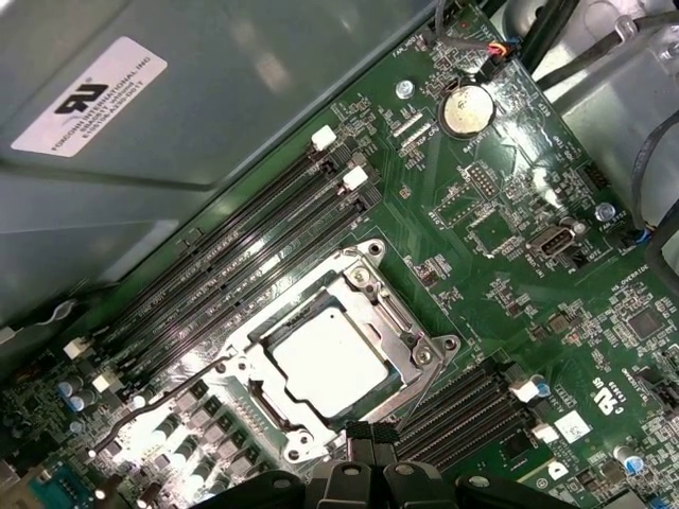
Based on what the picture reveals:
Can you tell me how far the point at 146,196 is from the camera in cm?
14.0

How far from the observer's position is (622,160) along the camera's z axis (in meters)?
0.188

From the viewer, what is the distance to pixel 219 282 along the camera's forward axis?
197 mm

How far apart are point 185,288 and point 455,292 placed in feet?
0.411

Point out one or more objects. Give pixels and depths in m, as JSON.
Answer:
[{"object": "green board", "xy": [499, 244], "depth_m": 0.185}, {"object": "cover", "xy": [278, 323], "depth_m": 0.195}, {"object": "cpu", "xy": [327, 364], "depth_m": 0.191}]

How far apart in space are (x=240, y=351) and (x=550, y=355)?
0.143 metres

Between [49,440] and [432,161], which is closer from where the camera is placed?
[432,161]

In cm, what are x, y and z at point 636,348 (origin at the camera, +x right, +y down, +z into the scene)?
(13.4, 3.9, 18.7)

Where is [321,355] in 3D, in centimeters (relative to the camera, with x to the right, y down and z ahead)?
(-0.7, 4.3, 19.1)

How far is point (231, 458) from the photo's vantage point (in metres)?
0.205

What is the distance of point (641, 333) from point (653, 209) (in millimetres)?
57

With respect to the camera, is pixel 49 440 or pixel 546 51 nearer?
pixel 546 51

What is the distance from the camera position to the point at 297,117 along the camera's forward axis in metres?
0.178

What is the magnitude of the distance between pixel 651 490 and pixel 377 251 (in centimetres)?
17.1

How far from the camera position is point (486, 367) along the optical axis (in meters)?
0.187

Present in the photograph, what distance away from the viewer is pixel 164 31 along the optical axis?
77mm

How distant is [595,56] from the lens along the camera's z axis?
0.608ft

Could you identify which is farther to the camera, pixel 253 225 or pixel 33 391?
pixel 33 391
